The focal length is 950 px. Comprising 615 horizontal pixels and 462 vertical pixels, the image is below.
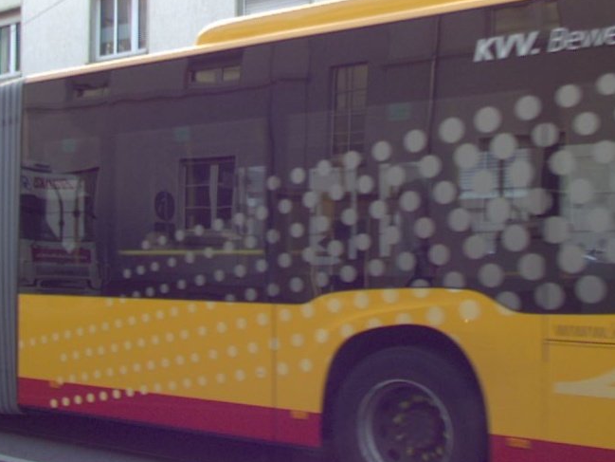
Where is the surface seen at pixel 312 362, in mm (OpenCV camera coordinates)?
(16, 764, 5673)

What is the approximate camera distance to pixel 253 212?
27.5 feet

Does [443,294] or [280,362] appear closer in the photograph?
[443,294]

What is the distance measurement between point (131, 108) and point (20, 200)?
1.45 metres

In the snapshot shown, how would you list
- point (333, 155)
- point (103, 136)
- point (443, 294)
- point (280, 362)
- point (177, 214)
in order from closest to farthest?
1. point (443, 294)
2. point (280, 362)
3. point (103, 136)
4. point (333, 155)
5. point (177, 214)

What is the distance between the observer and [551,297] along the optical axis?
16.1 ft

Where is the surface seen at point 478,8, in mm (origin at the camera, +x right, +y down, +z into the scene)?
(914, -1179, 5229)

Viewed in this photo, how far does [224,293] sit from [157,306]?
59 centimetres

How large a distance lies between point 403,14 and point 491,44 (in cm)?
58

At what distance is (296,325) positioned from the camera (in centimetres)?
575

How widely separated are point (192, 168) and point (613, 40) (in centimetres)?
523

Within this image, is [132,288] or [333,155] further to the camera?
[333,155]

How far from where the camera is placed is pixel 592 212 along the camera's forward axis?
218 inches

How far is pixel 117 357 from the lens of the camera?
6.55 m

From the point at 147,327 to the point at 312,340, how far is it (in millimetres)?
1351

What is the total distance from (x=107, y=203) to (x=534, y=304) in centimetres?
325

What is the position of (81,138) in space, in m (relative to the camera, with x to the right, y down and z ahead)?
(-1.68, -0.66, 6.90)

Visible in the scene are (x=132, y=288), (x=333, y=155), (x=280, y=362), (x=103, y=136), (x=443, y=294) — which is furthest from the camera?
(x=333, y=155)

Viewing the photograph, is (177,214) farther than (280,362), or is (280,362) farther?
(177,214)

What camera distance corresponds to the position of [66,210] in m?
6.96

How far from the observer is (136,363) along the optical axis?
6.42 meters

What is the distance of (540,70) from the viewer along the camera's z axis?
4978 millimetres

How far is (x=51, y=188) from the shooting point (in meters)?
7.06
